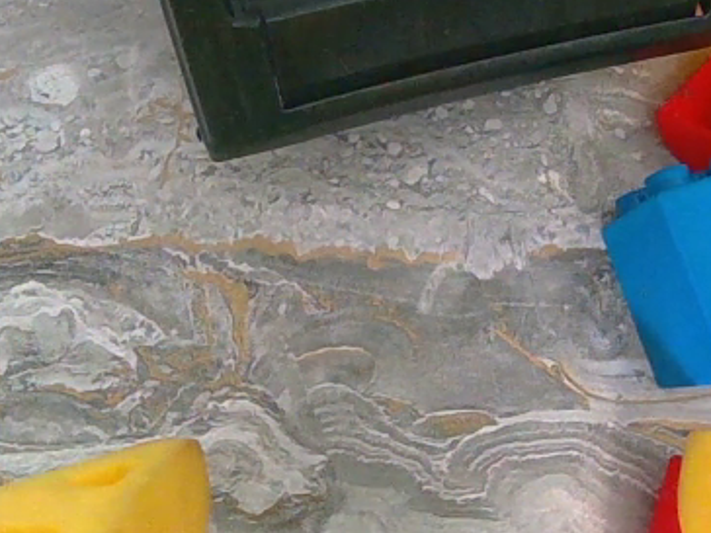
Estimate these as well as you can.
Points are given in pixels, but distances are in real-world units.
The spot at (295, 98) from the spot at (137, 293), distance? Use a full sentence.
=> The straight-line distance between the spot at (295, 98) and the spot at (137, 293) is 57 mm.
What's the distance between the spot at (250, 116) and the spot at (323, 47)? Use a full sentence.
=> Measured in 3D, the distance from the spot at (250, 116) to the spot at (323, 47) is 18 mm.
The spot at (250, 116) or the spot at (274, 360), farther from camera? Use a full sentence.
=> Of the pair the spot at (250, 116) and the spot at (274, 360), the one farther out is the spot at (274, 360).
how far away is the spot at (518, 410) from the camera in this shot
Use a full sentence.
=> Along the camera's viewing axis, the spot at (518, 410) is 166 mm out.
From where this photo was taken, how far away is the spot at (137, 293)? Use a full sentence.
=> From where the picture was taken, the spot at (137, 293) is about 167 mm away.
